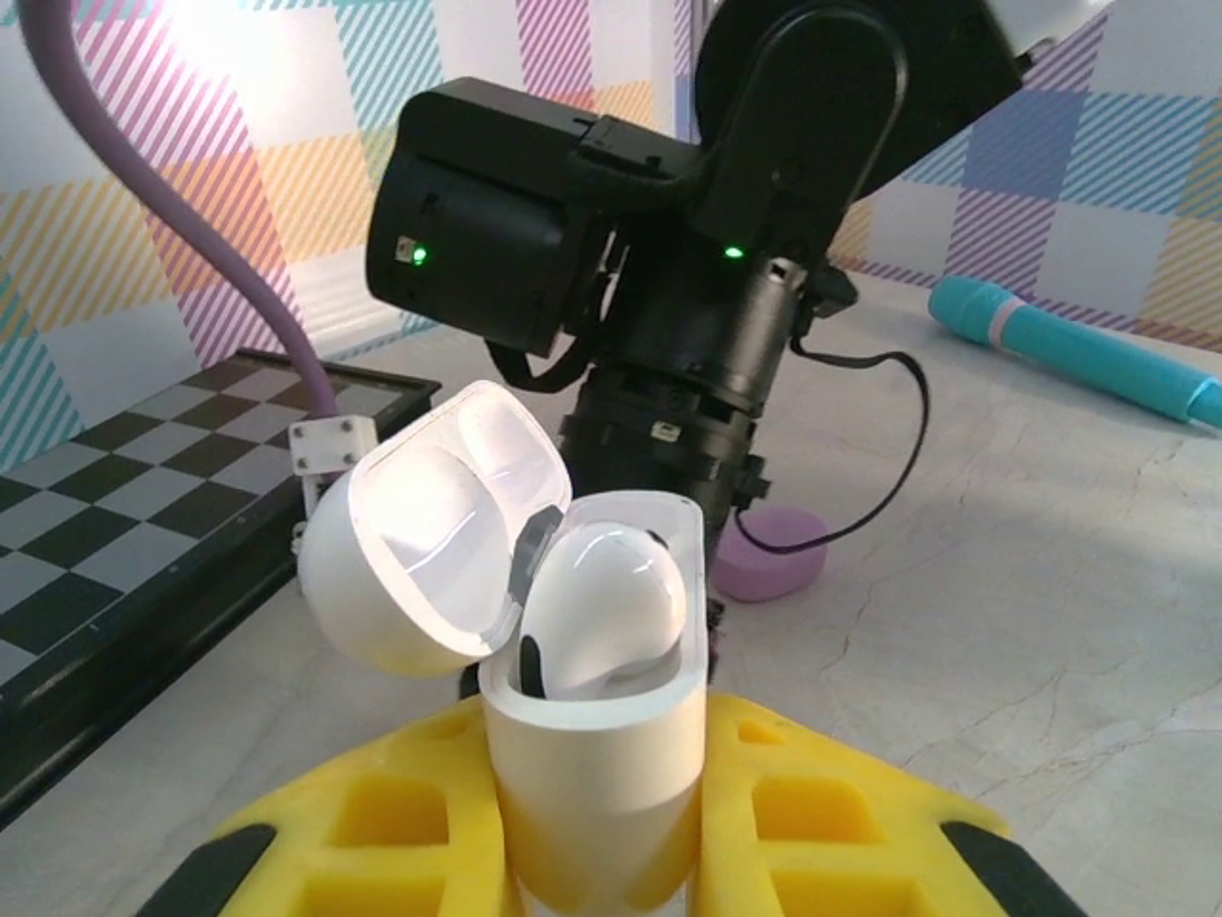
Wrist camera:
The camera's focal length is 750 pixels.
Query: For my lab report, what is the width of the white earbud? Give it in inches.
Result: about 0.6 in
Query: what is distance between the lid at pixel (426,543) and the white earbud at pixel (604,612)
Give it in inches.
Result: about 0.7 in
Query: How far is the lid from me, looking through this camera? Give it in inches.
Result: about 2.8 in
